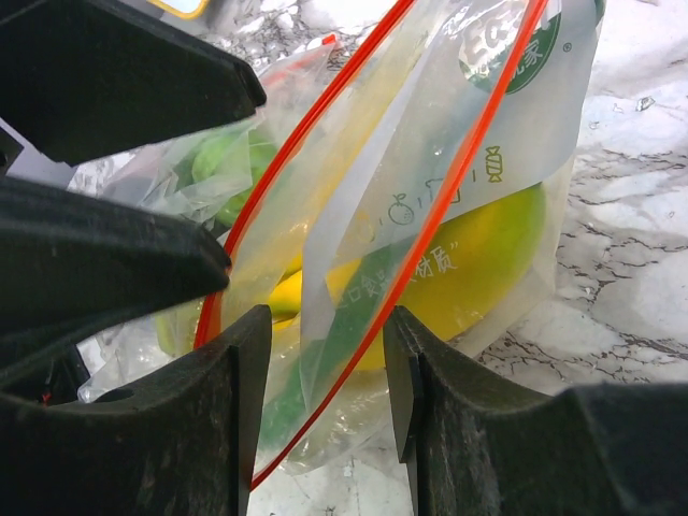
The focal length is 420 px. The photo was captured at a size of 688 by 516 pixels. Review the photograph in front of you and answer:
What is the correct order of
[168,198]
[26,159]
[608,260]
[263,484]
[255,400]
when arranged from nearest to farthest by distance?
[255,400]
[608,260]
[168,198]
[263,484]
[26,159]

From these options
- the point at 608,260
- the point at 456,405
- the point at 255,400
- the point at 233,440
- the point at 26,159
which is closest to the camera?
the point at 456,405

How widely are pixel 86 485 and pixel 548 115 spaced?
0.400 feet

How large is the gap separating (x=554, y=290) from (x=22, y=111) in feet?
0.756

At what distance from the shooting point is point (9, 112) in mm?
115

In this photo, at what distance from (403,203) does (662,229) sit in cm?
16.0

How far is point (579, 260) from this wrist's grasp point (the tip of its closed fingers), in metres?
0.146

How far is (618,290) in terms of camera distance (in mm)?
204

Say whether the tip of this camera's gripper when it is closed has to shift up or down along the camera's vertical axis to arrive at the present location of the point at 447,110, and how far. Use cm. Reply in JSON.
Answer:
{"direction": "up", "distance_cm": 5.8}

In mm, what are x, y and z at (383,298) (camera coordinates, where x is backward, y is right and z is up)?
(-124, 11, -11)

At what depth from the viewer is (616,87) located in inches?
9.10

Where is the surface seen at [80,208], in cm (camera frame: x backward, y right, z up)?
(-6.6, -4.2, 0.8)

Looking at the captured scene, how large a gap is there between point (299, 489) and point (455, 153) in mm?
244

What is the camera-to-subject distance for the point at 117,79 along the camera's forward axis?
0.346 feet

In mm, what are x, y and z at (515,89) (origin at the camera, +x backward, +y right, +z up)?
(-107, 43, 43)

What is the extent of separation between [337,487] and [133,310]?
8.74 inches

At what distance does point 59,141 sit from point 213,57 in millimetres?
57

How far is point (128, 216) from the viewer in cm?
6.9

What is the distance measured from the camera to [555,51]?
103 mm

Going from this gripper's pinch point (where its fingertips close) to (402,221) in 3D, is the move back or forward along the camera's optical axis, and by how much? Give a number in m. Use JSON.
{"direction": "back", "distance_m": 0.031}

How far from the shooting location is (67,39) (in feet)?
0.321

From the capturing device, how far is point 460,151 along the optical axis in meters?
0.111

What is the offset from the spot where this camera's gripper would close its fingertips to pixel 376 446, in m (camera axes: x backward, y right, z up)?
(-0.101, 0.025, -0.092)

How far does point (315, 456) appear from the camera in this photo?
0.696 ft

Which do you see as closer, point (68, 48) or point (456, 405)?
point (456, 405)

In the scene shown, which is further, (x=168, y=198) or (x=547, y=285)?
(x=168, y=198)
